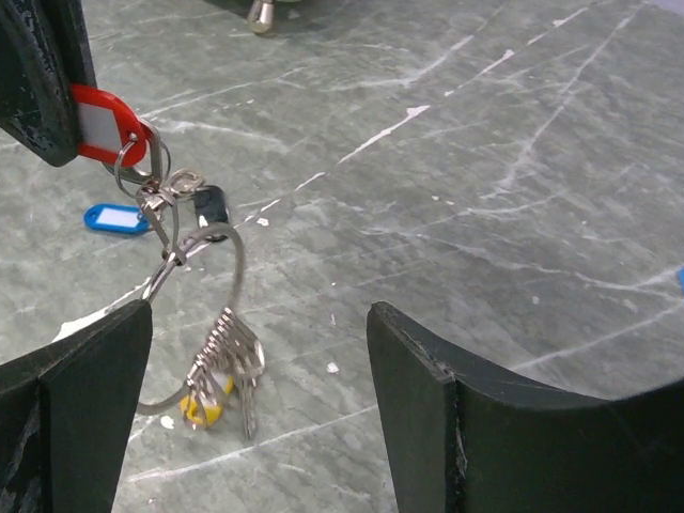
> If this photo were converted to a disparity image with closer points shown lighter, which would be darker, the red tag located at x=110, y=122 or the blue-tagged key located at x=107, y=218? Format: JSON
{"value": "the blue-tagged key"}
> In a left-to-right mirrored copy of this picture, which half holds the red tag located at x=110, y=122: right or left? Format: JSON
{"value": "right"}
